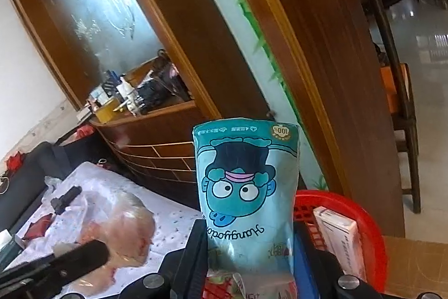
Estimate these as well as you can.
Query: The teal cartoon snack pouch @ 246,159: how long? Reply in plain English.
Result: Along its longest axis, the teal cartoon snack pouch @ 246,159 measures 6.4 centimetres.
Query: Does the teal cartoon snack pouch @ 246,159 stretch wider than 7 centimetres?
Result: Nope.
Query: how far away is the teal cartoon snack pouch @ 246,159 from the camera in this shot
Reply in plain English.
Result: The teal cartoon snack pouch @ 246,159 is at a depth of 11.4 centimetres.
